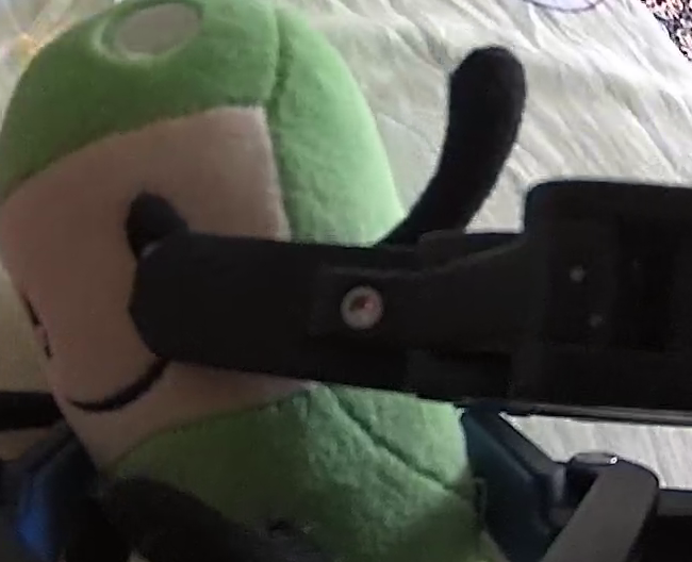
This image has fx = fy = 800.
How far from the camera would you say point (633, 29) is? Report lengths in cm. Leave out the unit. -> 29.5
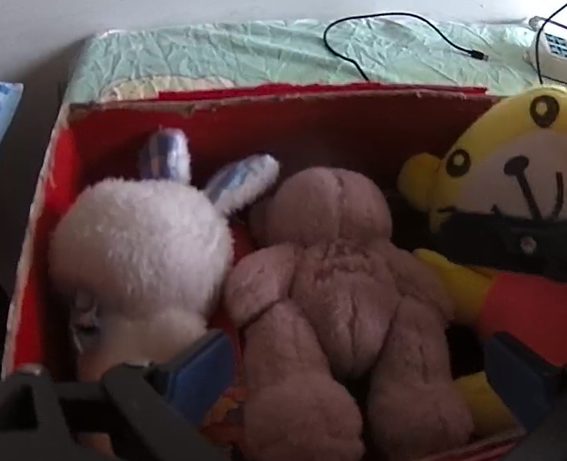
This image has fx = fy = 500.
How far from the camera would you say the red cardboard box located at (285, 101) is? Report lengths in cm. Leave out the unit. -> 25.0
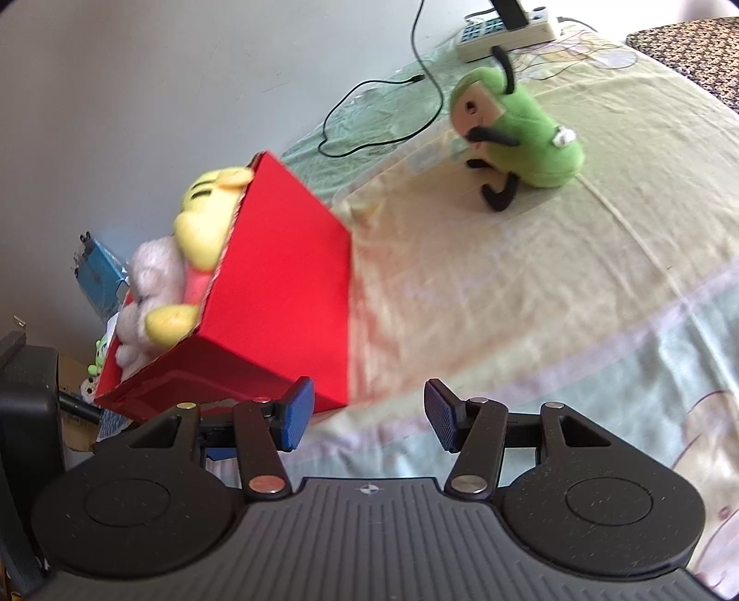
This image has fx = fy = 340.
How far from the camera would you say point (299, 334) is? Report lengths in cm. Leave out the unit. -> 23.5
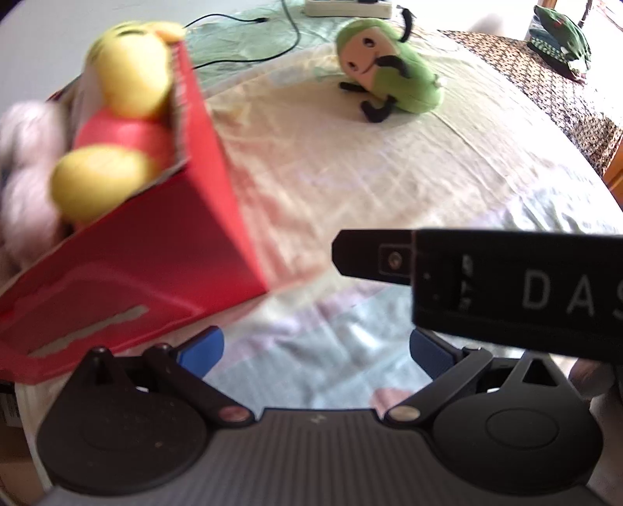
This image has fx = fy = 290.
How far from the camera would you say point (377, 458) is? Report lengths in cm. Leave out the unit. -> 4.6
